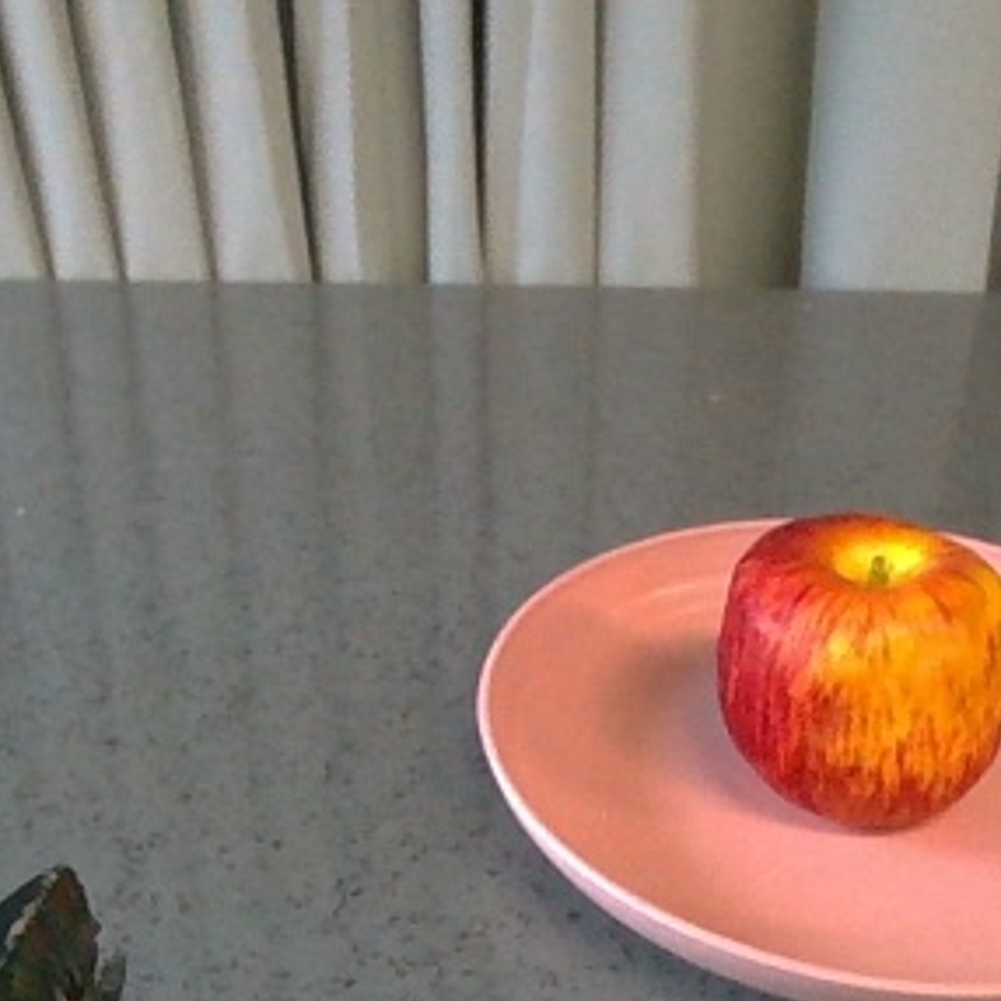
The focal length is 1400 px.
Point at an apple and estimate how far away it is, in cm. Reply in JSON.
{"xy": [869, 635], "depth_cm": 30.5}
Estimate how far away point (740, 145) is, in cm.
70.9
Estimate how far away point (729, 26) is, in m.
0.674
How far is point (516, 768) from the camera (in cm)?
32.7
